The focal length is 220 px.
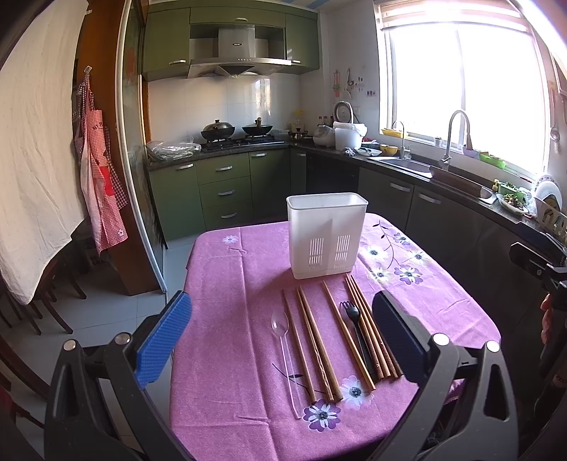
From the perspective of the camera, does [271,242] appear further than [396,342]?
Yes

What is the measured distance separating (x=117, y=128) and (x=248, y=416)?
4.220ft

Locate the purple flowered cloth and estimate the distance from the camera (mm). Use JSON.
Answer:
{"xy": [230, 355], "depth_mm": 287}

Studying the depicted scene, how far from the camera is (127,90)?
3.071 ft

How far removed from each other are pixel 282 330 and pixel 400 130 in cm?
179.6

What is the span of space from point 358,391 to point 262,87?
261.3cm

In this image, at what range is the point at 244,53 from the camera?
4.964ft

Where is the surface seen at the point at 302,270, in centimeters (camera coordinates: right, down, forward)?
(4.2, 7.5, 42.6)

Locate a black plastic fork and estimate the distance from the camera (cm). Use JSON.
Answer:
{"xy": [352, 312], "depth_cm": 34.1}

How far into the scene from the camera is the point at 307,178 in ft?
5.950

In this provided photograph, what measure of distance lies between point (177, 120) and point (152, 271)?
1504mm

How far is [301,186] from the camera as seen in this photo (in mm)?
1932

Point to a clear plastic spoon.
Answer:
(282, 348)

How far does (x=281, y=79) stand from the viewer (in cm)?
209.4

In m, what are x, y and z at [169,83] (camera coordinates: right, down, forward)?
(-1.115, -1.491, 1.594)

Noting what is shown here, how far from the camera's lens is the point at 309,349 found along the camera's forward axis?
11.61 inches

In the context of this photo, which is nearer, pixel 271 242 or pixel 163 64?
pixel 271 242

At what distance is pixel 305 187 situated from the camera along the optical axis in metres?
1.864

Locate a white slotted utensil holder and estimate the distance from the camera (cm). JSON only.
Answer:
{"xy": [327, 234], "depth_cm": 38.8}

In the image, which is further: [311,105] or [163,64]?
[311,105]

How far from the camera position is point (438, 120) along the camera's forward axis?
45.56 inches
